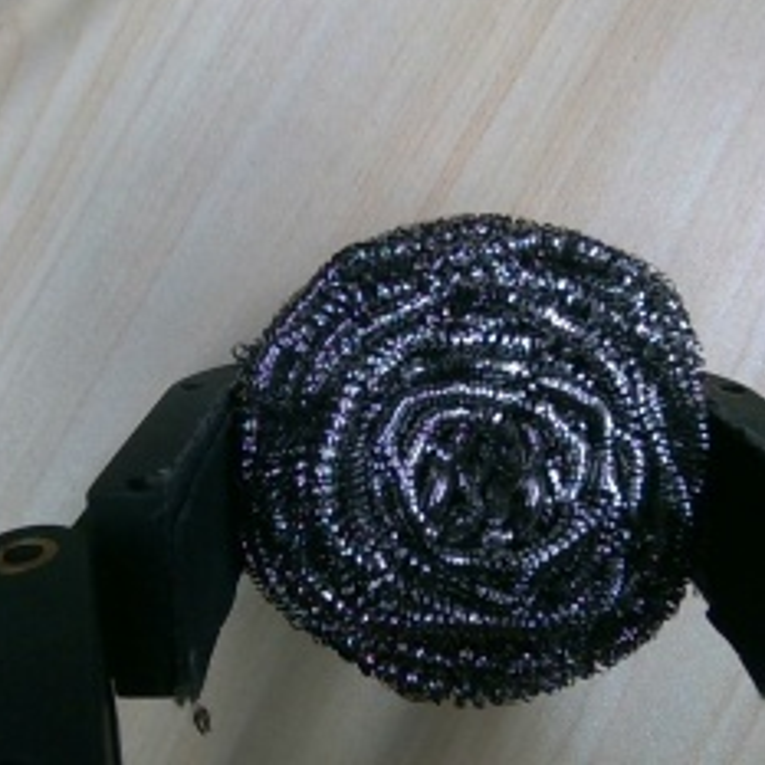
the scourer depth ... 8 cm
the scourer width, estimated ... 5 cm
